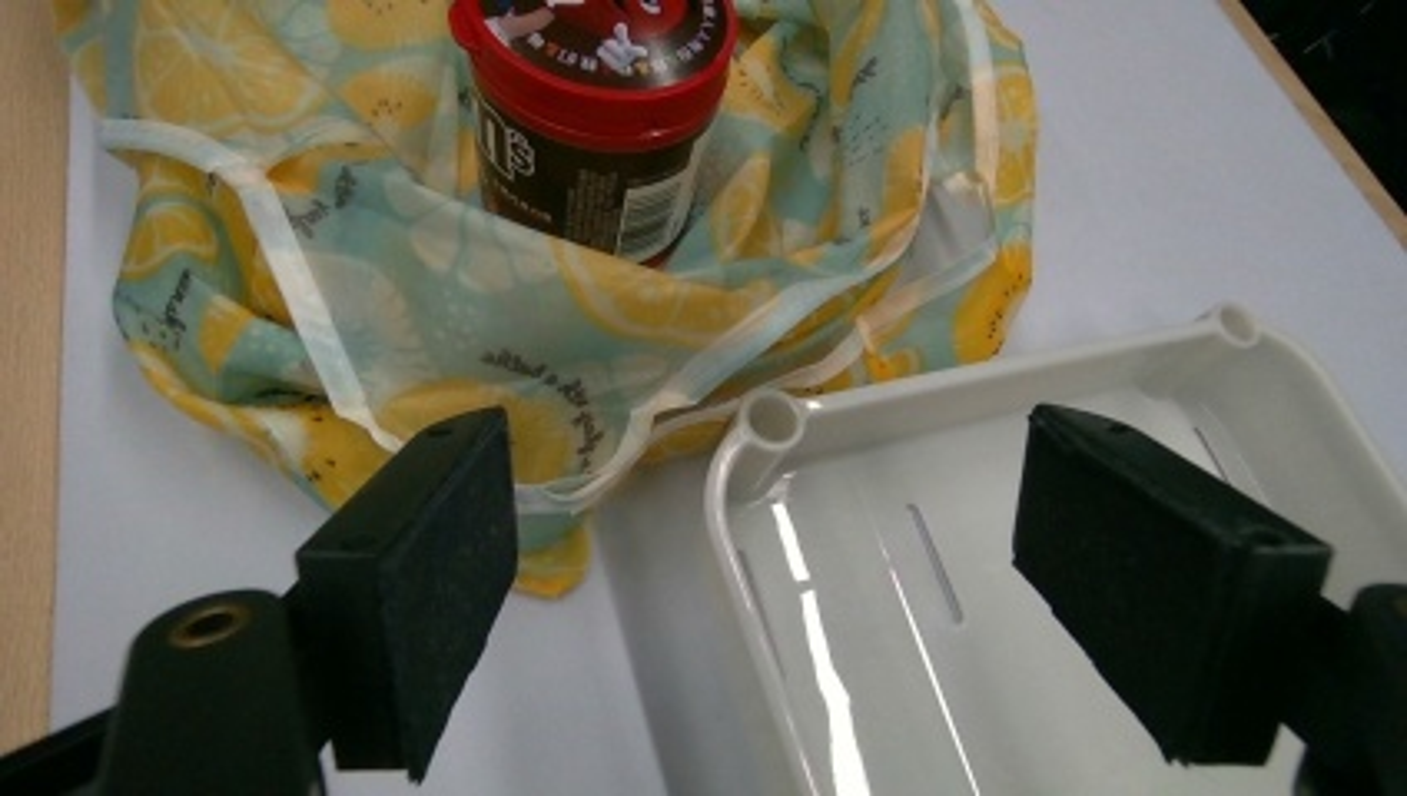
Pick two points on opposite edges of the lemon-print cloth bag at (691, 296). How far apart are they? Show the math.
Physical size ~ 23.1 cm
Edge pixels: (114, 296), (1020, 296)
Size in pixels = 1020 - 114 = 906 px
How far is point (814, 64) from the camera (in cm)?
27.4
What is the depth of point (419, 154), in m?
0.213
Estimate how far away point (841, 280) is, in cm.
17.0
